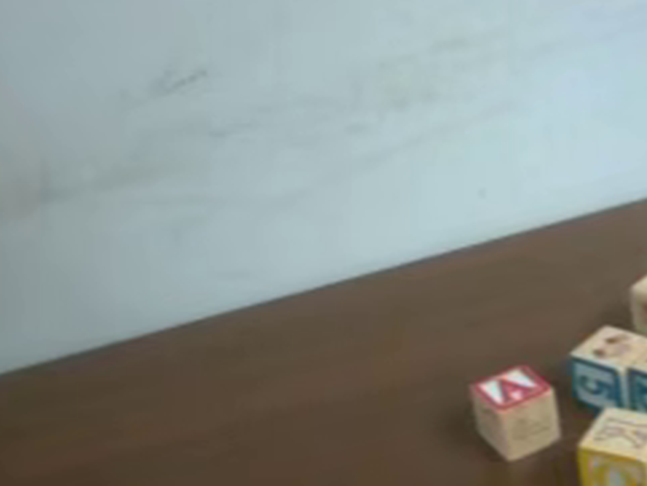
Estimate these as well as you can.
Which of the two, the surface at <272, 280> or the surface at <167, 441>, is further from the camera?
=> The surface at <272, 280>.
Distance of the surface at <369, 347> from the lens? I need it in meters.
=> 0.558 m.
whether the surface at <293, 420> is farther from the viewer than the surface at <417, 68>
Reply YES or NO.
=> NO.
